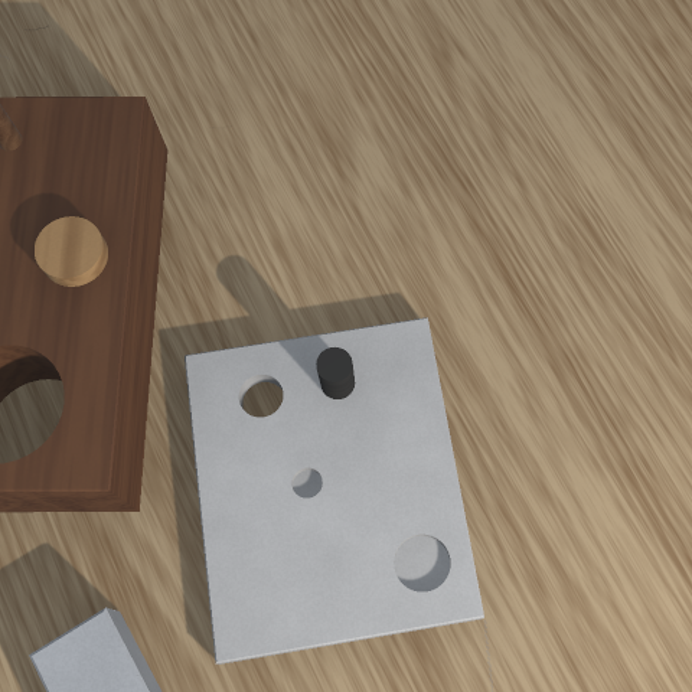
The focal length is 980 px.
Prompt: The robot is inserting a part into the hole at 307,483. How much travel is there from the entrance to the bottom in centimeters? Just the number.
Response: 0.3

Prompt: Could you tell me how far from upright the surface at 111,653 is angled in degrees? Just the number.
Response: 90

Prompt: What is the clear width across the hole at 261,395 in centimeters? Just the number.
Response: 1.4

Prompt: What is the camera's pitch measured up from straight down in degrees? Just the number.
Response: 19

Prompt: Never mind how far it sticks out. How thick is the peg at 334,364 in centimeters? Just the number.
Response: 1.1

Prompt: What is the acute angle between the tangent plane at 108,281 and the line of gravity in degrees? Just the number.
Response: 90

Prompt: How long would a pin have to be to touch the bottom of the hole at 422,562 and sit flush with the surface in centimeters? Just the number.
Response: 0.3

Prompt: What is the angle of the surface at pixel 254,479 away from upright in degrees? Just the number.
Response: 90

